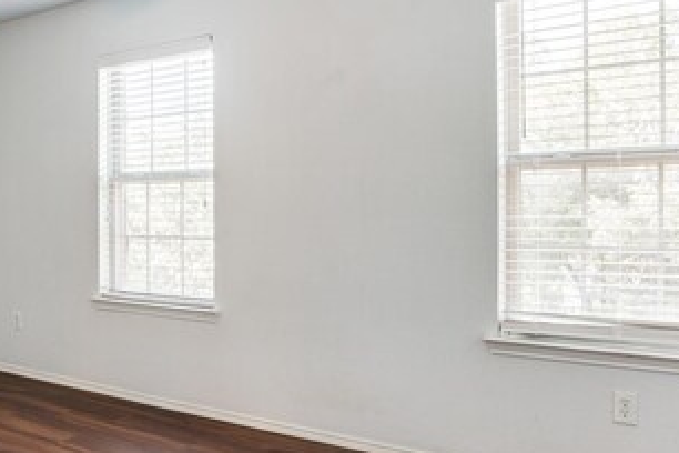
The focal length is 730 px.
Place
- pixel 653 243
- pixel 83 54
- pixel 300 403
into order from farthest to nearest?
pixel 83 54
pixel 300 403
pixel 653 243

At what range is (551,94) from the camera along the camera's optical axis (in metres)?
3.16

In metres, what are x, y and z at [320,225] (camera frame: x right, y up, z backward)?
(-0.11, 0.01, -3.65)

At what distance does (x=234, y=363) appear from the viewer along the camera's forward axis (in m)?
3.92

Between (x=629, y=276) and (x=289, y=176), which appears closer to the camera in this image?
(x=629, y=276)

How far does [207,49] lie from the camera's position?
400cm

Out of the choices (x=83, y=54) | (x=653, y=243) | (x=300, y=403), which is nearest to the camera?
(x=653, y=243)

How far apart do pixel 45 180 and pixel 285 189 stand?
1917 mm

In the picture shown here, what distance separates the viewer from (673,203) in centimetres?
298

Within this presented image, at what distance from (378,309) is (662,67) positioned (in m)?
1.49

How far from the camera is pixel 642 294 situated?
303 cm

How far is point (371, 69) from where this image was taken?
11.5 feet

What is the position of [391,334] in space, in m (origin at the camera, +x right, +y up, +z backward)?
(0.22, -0.49, -3.47)

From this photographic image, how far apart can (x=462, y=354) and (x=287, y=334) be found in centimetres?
90

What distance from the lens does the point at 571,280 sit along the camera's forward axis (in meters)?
3.15

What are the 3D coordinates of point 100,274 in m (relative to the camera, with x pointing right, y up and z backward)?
(-1.51, -0.30, -4.42)

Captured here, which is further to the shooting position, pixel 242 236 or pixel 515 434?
pixel 242 236

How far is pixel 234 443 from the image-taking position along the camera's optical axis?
3.58 m

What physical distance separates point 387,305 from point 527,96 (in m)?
1.08

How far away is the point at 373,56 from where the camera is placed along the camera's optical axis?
349cm

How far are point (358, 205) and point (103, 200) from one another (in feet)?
5.87

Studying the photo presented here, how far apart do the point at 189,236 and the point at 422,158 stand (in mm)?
1470

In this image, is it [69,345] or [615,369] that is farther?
[69,345]
